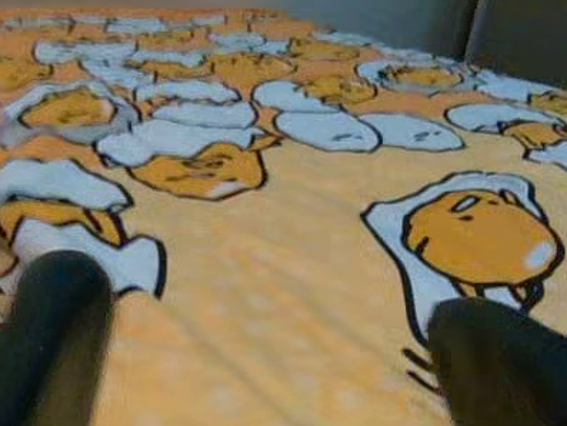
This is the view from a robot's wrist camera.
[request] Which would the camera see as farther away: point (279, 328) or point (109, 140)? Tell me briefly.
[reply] Of point (279, 328) and point (109, 140), the camera is farther from point (109, 140).
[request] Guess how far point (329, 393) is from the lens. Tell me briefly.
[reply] In camera coordinates, point (329, 393) has a depth of 0.284 m.
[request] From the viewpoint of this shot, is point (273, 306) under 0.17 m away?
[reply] No.
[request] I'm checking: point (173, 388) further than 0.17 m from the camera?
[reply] Yes.
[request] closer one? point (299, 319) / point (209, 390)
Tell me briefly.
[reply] Looking at point (299, 319) and point (209, 390), what sits nearer the lens is point (209, 390).
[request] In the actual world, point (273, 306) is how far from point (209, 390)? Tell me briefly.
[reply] The direct distance between point (273, 306) and point (209, 390) works out to 0.089 m.
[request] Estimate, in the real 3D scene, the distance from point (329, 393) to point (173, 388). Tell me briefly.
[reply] The Euclidean distance from point (329, 393) to point (173, 388) measures 0.077 m.
